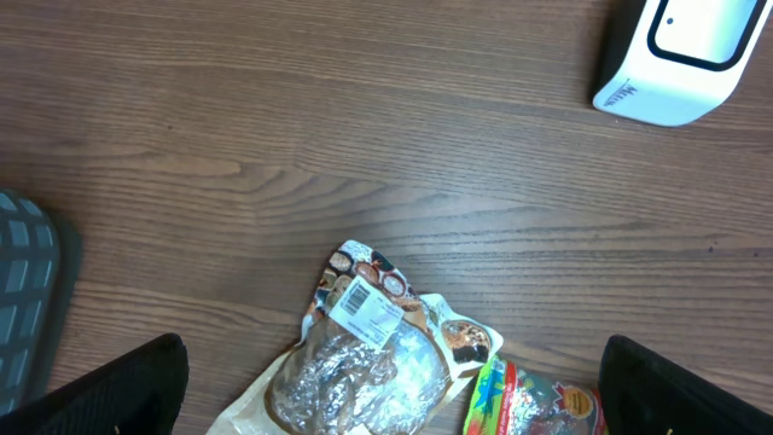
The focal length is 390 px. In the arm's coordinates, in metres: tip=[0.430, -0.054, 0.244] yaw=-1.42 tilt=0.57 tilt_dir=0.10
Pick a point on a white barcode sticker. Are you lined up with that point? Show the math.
White barcode sticker: at (364, 313)
Spot straight below the gripper: (378, 291)
Error right in the picture ≈ -0.012 m
Error up in the picture ≈ -0.017 m
Picture right, in the arm's axes = (cos(yaw), sin(yaw)) = (cos(-1.42), sin(-1.42)) = (0.150, -0.989)
Picture up, in the arm's axes = (-sin(yaw), cos(yaw)) = (0.989, 0.150)
Move = error right × picture right + error up × picture up = -0.012 × (0.150, -0.989) + (-0.017) × (0.989, 0.150) = (-0.019, 0.009) m
New position = tip + move = (0.430, -0.054) + (-0.019, 0.009) = (0.411, -0.045) m
Length of the move = √((-0.019)² + 0.009²) = 0.021 m
Lined up (within 0.02 m)? 0.021 ≥ 0.02, so no
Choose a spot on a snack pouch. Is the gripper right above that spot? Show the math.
Snack pouch: at (388, 355)
Spot straight below the gripper: (378, 291)
Error right in the picture ≈ 0.008 m
Error up in the picture ≈ -0.049 m
Picture right, in the arm's axes = (cos(yaw), sin(yaw)) = (cos(-1.42), sin(-1.42)) = (0.150, -0.989)
Picture up, in the arm's axes = (-sin(yaw), cos(yaw)) = (0.989, 0.150)
Move = error right × picture right + error up × picture up = 0.008 × (0.150, -0.989) + (-0.049) × (0.989, 0.150) = (-0.047, -0.015) m
New position = tip + move = (0.430, -0.054) + (-0.047, -0.015) = (0.383, -0.069) m
Length of the move = √((-0.047)² + (-0.015)²) = 0.049 m
Lined up (within 0.02 m)? 0.049 ≥ 0.02, so no
